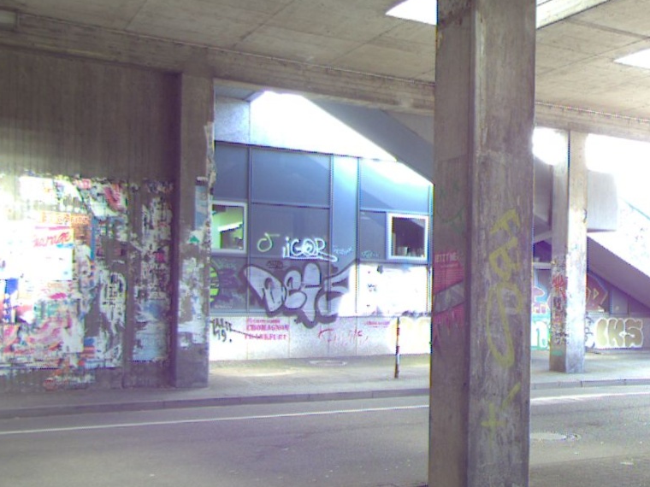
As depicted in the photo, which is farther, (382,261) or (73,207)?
(382,261)

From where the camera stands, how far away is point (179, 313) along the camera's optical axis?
1273 centimetres

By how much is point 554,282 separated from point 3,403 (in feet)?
31.0

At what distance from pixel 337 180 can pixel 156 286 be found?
589 cm

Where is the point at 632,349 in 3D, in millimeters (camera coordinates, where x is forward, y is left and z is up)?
(18282, -6994, -2313)

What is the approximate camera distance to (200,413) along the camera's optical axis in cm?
1011

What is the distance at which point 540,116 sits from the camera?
50.0 feet

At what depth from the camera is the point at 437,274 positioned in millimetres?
5401

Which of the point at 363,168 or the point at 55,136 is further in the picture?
the point at 363,168

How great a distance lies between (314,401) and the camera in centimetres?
1131

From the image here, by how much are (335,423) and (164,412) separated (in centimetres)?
238

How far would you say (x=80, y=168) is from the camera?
12511mm

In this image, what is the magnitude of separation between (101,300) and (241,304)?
183 inches

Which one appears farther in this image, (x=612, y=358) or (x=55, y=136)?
(x=612, y=358)

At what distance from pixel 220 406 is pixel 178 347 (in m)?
2.01

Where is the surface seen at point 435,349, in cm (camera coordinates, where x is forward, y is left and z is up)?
(536, -72, -66)

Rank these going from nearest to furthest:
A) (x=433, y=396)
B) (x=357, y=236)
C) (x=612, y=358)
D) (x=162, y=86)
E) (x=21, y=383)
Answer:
(x=433, y=396)
(x=21, y=383)
(x=162, y=86)
(x=612, y=358)
(x=357, y=236)

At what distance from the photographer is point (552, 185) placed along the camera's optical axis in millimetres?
15673

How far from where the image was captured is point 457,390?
16.9 feet

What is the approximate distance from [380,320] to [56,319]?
24.4 ft

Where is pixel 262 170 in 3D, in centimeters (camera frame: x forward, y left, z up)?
(1712, 117, 137)

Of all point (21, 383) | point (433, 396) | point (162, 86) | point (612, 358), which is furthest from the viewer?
point (612, 358)

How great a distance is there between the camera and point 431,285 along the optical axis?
5.49m
